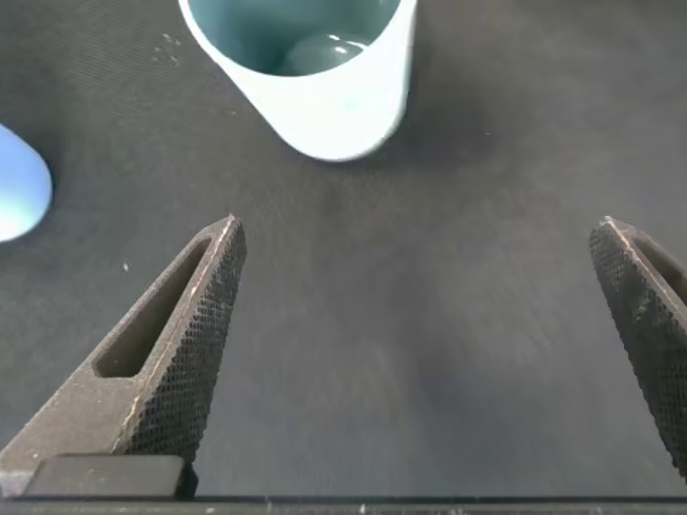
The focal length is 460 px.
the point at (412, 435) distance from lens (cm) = 21
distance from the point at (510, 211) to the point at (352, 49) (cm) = 11
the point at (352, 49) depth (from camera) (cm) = 21
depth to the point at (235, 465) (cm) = 22
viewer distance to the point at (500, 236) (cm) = 21
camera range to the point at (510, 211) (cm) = 21
